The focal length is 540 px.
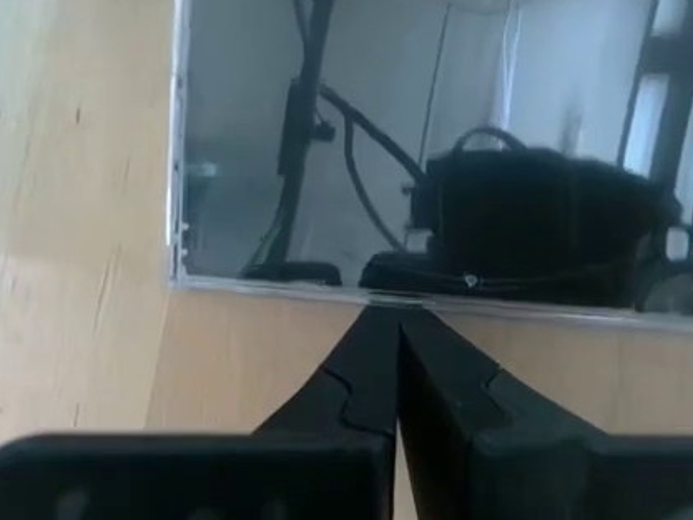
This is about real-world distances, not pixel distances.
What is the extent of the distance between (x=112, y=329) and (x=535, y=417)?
9.6cm

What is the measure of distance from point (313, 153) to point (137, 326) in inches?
2.19

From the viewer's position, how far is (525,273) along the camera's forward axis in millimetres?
100

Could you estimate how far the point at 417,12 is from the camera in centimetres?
10.6

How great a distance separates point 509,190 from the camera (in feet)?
0.333

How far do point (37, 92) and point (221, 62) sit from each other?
51mm

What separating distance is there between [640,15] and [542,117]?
0.025m

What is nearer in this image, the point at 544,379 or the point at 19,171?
the point at 544,379

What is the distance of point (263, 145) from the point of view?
113 millimetres

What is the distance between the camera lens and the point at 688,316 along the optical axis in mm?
95

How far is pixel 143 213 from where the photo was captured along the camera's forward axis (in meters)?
0.122

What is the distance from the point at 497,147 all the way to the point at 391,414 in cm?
5.9

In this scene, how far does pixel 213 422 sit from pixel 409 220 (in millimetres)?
60

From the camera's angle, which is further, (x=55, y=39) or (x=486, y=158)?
(x=55, y=39)

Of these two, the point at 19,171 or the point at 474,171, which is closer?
the point at 474,171

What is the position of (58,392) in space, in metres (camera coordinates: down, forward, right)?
(0.031, 0.124, -0.066)

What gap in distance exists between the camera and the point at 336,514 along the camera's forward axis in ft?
0.116

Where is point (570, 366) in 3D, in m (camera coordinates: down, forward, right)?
(0.019, 0.099, 0.041)

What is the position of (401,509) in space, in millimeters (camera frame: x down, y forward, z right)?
(48, 106, 11)

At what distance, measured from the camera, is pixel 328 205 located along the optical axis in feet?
0.358

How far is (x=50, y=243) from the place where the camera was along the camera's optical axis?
127 millimetres
